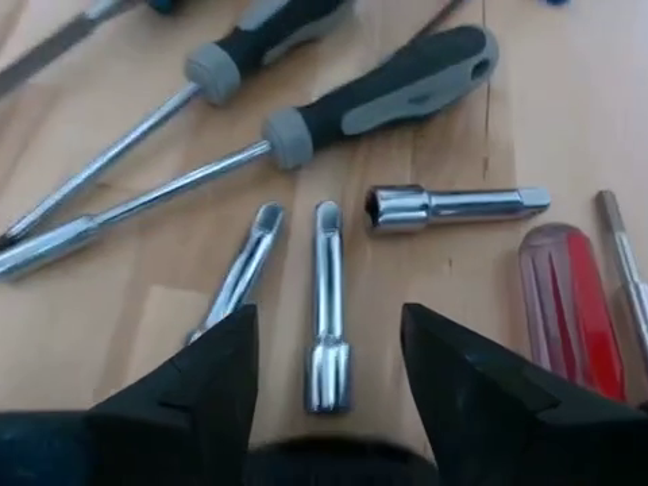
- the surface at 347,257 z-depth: 16 cm.
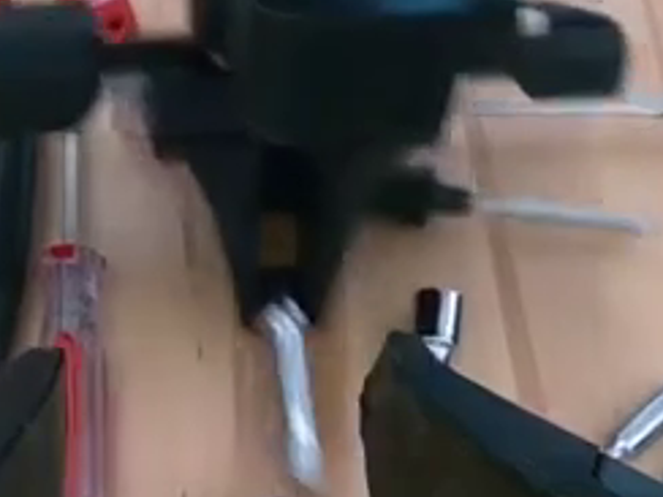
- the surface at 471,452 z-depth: 8 cm.
